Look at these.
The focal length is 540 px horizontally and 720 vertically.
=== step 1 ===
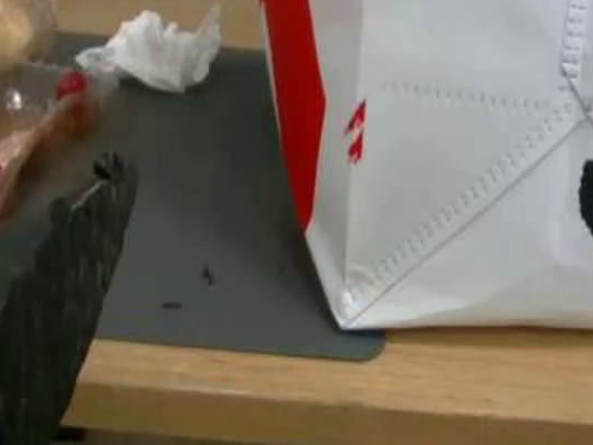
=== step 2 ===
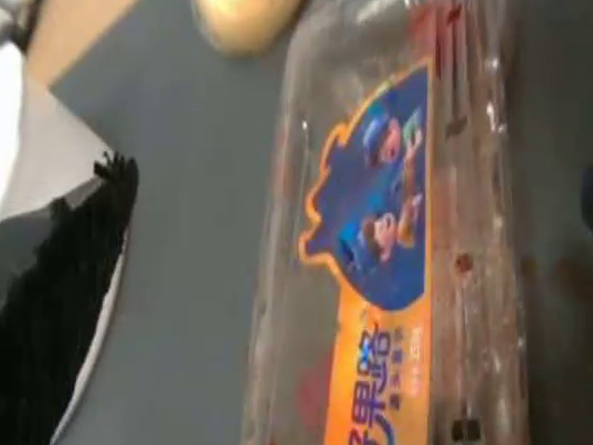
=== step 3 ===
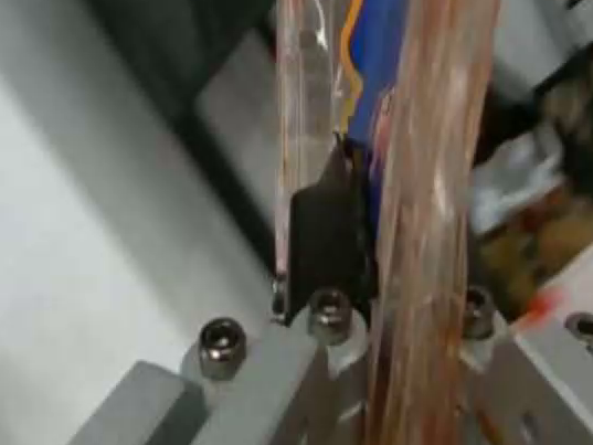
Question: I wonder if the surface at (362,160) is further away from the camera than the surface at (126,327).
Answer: No.

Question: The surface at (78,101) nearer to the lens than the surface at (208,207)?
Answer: Yes.

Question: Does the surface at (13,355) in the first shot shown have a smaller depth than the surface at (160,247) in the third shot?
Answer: Yes.

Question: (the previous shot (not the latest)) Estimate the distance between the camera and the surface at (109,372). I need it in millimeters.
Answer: 327 millimetres.

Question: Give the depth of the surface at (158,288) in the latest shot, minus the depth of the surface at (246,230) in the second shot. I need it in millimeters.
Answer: 483 millimetres.

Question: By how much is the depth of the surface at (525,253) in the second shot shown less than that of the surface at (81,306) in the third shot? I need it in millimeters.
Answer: 582 millimetres.

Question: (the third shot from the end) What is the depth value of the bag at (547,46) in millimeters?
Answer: 234 millimetres.

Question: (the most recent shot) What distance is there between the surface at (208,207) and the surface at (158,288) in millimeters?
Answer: 183 millimetres.

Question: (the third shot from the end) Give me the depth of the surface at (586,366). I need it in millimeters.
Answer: 283 millimetres.

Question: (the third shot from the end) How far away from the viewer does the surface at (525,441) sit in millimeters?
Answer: 259 millimetres.

